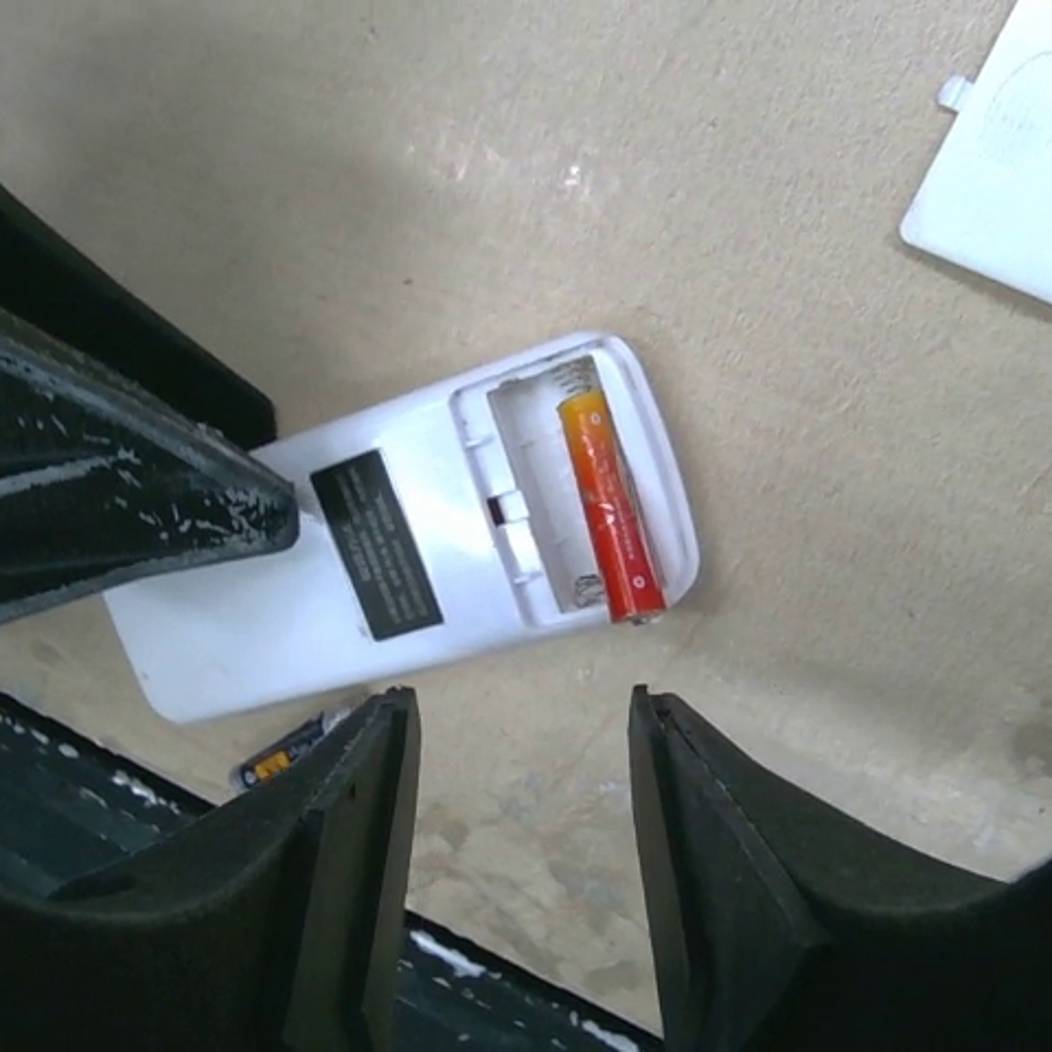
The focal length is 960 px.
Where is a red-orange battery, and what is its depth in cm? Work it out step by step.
Location: (612, 516)
Edge pixels: (574, 387), (641, 621)
Apparent size = sqrt((641 - 574)^2 + (621 - 387)^2) = 243 px
True size: about 4.5 cm
Depth = focal length * true size / apparent size = 960 * 4.5 / 243 = 17.8 cm
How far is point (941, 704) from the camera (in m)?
0.181
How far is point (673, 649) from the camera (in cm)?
19.5
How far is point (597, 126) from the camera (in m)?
0.176
